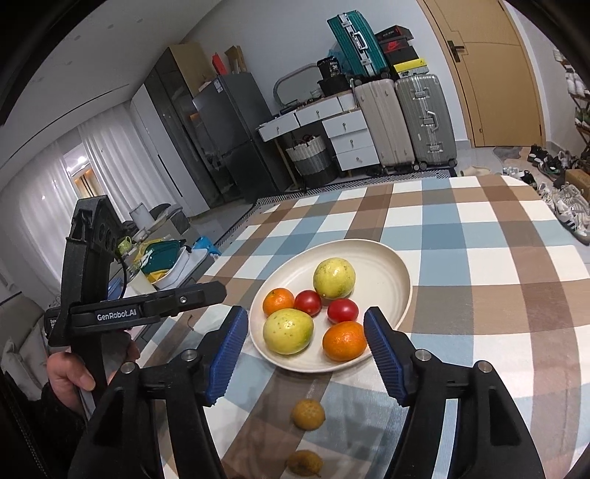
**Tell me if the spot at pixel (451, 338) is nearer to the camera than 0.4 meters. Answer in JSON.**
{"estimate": true}

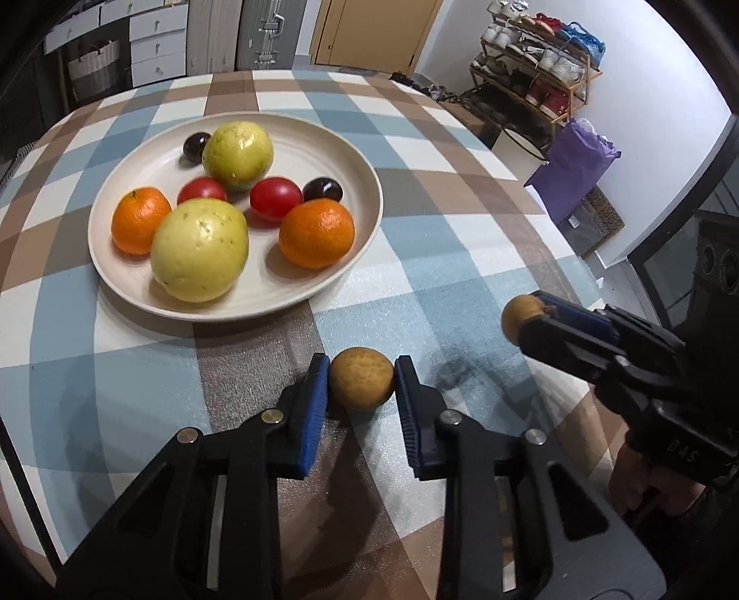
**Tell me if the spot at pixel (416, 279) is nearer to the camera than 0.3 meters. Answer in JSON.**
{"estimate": true}

